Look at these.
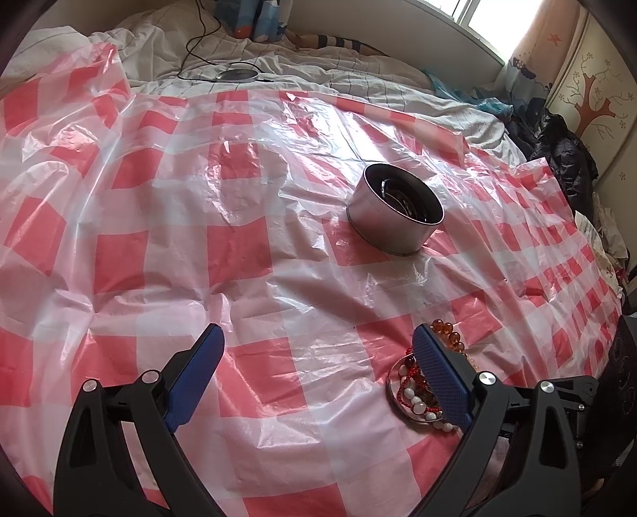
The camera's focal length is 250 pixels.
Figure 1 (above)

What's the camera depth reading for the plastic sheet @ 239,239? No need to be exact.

204 mm.

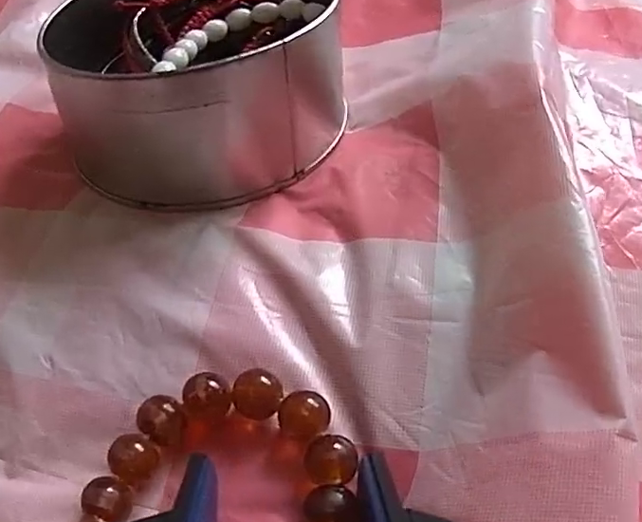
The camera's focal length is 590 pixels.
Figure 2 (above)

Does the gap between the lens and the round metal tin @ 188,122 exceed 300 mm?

No.

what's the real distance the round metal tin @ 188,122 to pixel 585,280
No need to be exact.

106 mm.

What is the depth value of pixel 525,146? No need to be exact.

145 mm.

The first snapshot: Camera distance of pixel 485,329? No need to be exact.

208 mm.

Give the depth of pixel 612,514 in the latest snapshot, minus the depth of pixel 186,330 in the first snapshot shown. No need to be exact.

-56 mm.

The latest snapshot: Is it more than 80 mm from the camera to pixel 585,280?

Yes.

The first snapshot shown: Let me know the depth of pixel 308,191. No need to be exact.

249 mm.

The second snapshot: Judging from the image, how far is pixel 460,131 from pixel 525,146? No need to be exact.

25 mm.

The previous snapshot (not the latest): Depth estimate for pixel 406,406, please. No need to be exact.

151 mm.

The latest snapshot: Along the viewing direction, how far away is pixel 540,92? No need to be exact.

151 mm.

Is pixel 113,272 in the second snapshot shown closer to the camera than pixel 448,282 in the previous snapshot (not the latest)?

Yes.

